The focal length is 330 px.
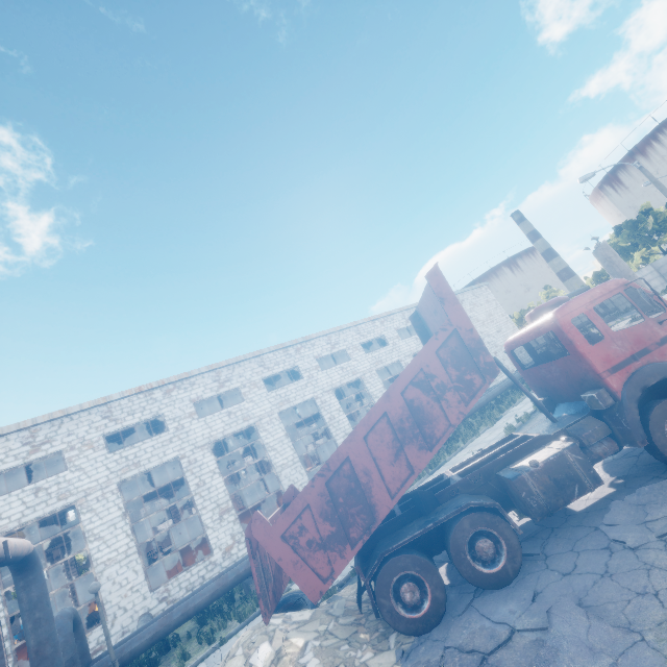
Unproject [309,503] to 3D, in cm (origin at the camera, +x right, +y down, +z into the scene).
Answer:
(-47, 325, 635)

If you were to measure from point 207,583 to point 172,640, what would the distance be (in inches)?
75.7

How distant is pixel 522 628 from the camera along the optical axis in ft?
15.9

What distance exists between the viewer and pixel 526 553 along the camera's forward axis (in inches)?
251

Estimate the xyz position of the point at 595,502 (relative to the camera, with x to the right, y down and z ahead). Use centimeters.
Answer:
(544, 351, 692)

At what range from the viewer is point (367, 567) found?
6312mm

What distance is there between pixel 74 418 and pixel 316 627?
1625cm

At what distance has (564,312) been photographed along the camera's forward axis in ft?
22.8

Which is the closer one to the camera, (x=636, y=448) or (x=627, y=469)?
(x=627, y=469)

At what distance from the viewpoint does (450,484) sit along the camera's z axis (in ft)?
24.4

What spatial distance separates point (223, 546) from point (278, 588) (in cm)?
1221

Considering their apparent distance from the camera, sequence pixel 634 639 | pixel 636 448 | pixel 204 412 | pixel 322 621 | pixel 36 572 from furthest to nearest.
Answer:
1. pixel 204 412
2. pixel 36 572
3. pixel 636 448
4. pixel 322 621
5. pixel 634 639

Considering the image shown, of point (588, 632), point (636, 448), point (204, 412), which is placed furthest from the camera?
point (204, 412)

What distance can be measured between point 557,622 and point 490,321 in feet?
119

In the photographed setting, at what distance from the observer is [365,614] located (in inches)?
285

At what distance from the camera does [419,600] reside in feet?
20.0

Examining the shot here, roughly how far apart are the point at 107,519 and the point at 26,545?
816 cm

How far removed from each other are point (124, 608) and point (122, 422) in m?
8.12

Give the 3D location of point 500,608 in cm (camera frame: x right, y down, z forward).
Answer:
(274, 450, 547)

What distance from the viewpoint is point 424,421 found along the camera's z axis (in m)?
6.57

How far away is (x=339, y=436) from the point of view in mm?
22609

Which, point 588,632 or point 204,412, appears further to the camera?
point 204,412
